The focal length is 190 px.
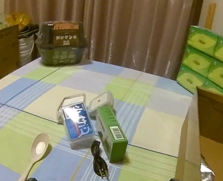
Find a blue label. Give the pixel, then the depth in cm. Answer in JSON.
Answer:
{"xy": [78, 125], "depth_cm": 38.9}

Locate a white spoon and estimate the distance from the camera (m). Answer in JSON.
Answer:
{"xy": [35, 155], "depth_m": 0.346}

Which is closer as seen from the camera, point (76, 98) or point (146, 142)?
point (146, 142)

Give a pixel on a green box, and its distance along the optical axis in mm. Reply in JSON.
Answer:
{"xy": [112, 130], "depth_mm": 366}

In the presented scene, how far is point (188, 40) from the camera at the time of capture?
2.295ft

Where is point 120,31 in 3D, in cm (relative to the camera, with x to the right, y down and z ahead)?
(7.8, -49.9, 160.8)

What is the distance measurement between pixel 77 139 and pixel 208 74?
1.663ft

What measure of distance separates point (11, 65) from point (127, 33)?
970 mm

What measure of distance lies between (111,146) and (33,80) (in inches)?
16.53

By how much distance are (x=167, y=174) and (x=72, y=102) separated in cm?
27.5

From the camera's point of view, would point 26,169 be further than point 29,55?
No

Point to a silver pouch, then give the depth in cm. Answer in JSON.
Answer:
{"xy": [207, 175], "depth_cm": 28.7}

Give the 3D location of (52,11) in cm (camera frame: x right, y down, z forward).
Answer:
(-52.0, -75.8, 165.5)

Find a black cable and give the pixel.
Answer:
(99, 161)

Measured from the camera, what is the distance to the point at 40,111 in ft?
1.594

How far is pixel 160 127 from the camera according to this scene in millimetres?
489

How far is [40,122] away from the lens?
0.445 m

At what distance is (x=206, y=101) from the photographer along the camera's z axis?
437 mm

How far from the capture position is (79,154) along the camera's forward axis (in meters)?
0.370

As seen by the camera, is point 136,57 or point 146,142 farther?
point 136,57

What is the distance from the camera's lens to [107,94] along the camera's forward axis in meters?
0.491

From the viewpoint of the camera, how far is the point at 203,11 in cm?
121.4
